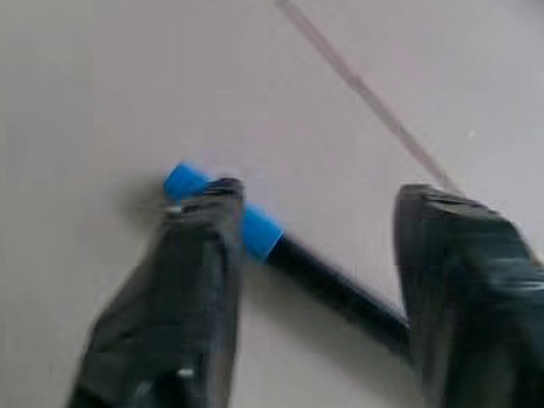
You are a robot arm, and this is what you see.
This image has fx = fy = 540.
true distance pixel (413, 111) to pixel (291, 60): 3.8 cm
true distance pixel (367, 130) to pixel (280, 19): 4.1 cm
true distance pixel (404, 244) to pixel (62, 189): 8.3 cm
